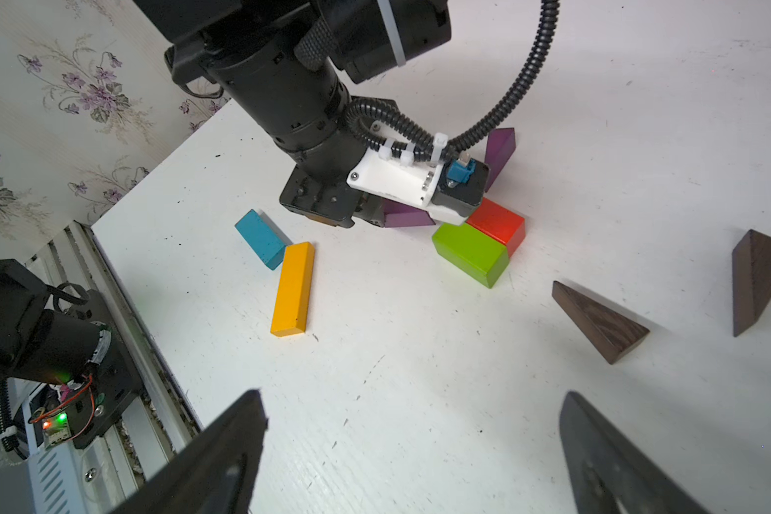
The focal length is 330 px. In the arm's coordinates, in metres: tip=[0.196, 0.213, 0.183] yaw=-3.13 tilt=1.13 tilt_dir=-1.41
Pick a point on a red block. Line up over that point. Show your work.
Red block: pixel (491, 219)
Spot straight below the gripper: (482, 457)
Error right in the image: about 0.033 m
Error up in the image: about 0.162 m
Image right, in the arm's axes = (cos(yaw), sin(yaw)) = (cos(-3.13), sin(-3.13)) = (-1.000, -0.012)
Image up, in the arm's axes = (-sin(yaw), cos(yaw)) = (0.012, -1.000)
Move = error right * image right + error up * image up = 0.033 * (-1.000, -0.012) + 0.162 * (0.012, -1.000) = (-0.031, -0.162) m
Target = tip + move = (0.196, 0.213) + (-0.031, -0.162) = (0.165, 0.051) m
Distance to move = sqrt((-0.031)^2 + (-0.162)^2) = 0.165 m
Already lined up (within 0.02 m)? 0.165 >= 0.02, so no
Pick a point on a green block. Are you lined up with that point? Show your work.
Green block: pixel (468, 248)
Spot straight below the gripper: (482, 457)
Error right in the image: about 0.010 m (measured in the arm's xy plane; from this camera angle, the point appears left of the landing spot)
Error up in the image: about 0.139 m
Image right, in the arm's axes = (cos(yaw), sin(yaw)) = (cos(-3.13), sin(-3.13)) = (-1.000, -0.012)
Image up, in the arm's axes = (-sin(yaw), cos(yaw)) = (0.012, -1.000)
Move = error right * image right + error up * image up = 0.010 * (-1.000, -0.012) + 0.139 * (0.012, -1.000) = (-0.008, -0.139) m
Target = tip + move = (0.196, 0.213) + (-0.008, -0.139) = (0.188, 0.074) m
Distance to move = sqrt((-0.008)^2 + (-0.139)^2) = 0.139 m
Lined up (within 0.02 m)? 0.139 >= 0.02, so no
